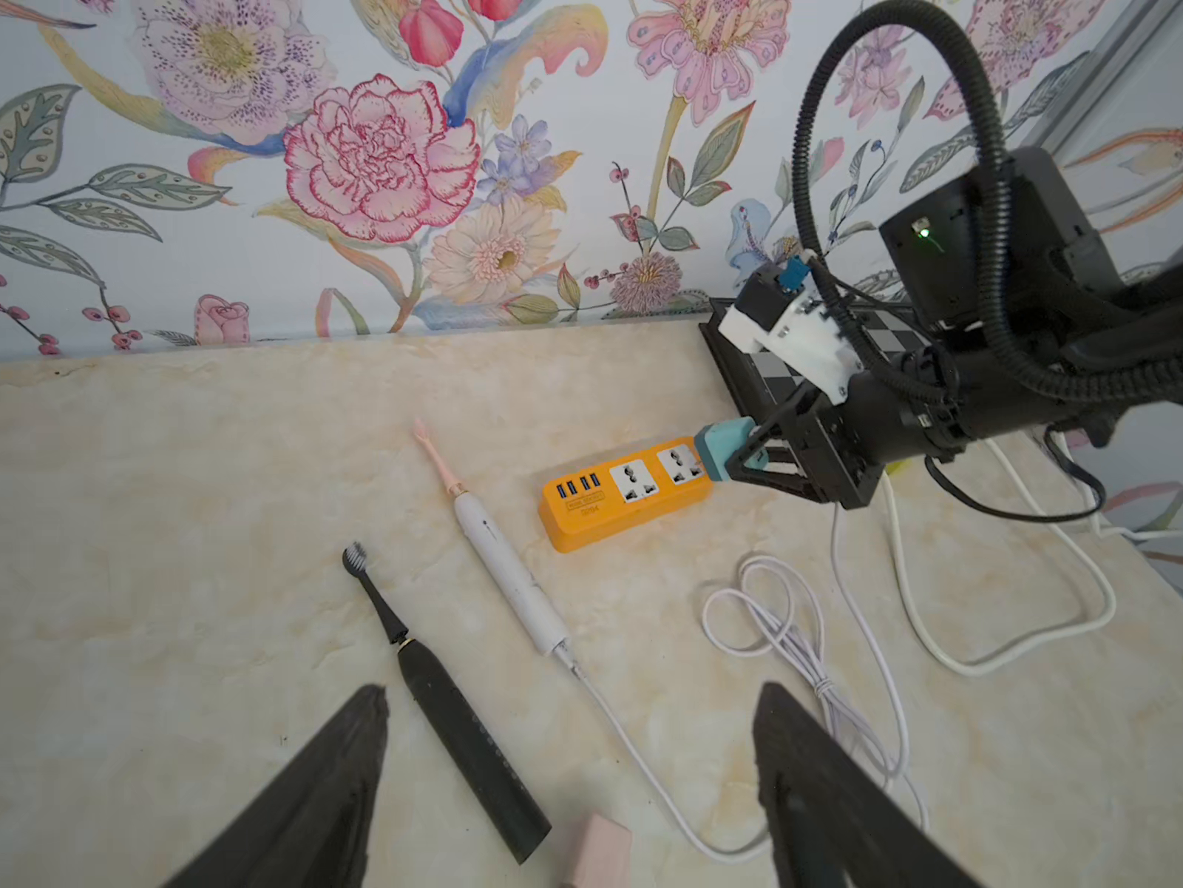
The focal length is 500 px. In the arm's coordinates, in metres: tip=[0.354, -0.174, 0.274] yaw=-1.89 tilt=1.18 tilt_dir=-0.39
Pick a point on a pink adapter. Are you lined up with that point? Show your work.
Pink adapter: pixel (600, 849)
Spot straight below the gripper: (502, 830)
Offset right in the image ≈ 0.052 m
Offset up in the image ≈ -0.008 m
Image right, in the arm's axes = (cos(yaw), sin(yaw)) = (cos(-1.89), sin(-1.89)) = (-0.314, -0.949)
Image up, in the arm's axes = (-sin(yaw), cos(yaw)) = (0.949, -0.314)
Move = offset right · image right + offset up · image up = 0.052 · (-0.314, -0.949) + (-0.008) · (0.949, -0.314) = (-0.024, -0.047) m
Target = tip + move = (0.354, -0.174) + (-0.024, -0.047) = (0.330, -0.221) m
Length of the move = √((-0.024)² + (-0.047)²) = 0.053 m
Lined up (within 0.02 m)? 0.053 ≥ 0.02, so no
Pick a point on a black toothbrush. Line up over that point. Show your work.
Black toothbrush: pixel (463, 738)
Spot straight below the gripper: (502, 830)
Offset right in the image ≈ -0.026 m
Offset up in the image ≈ 0.042 m
Image right, in the arm's axes = (cos(yaw), sin(yaw)) = (cos(-1.89), sin(-1.89)) = (-0.314, -0.949)
Image up, in the arm's axes = (-sin(yaw), cos(yaw)) = (0.949, -0.314)
Move = offset right · image right + offset up · image up = -0.026 · (-0.314, -0.949) + 0.042 · (0.949, -0.314) = (0.048, 0.011) m
Target = tip + move = (0.354, -0.174) + (0.048, 0.011) = (0.402, -0.163) m
Length of the move = √(0.048² + 0.011²) = 0.049 m
Lined up to begin with (within 0.02 m)? 0.049 ≥ 0.02, so no
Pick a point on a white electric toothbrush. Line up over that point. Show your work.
White electric toothbrush: pixel (508, 571)
Spot straight below the gripper: (502, 830)
Offset right in the image ≈ -0.009 m
Offset up in the image ≈ 0.145 m
Image right, in the arm's axes = (cos(yaw), sin(yaw)) = (cos(-1.89), sin(-1.89)) = (-0.314, -0.949)
Image up, in the arm's axes = (-sin(yaw), cos(yaw)) = (0.949, -0.314)
Move = offset right · image right + offset up · image up = -0.009 · (-0.314, -0.949) + 0.145 · (0.949, -0.314) = (0.140, -0.037) m
Target = tip + move = (0.354, -0.174) + (0.140, -0.037) = (0.494, -0.211) m
Length of the move = √(0.140² + (-0.037)²) = 0.145 m
Lined up to begin with (within 0.02 m)? 0.145 ≥ 0.02, so no
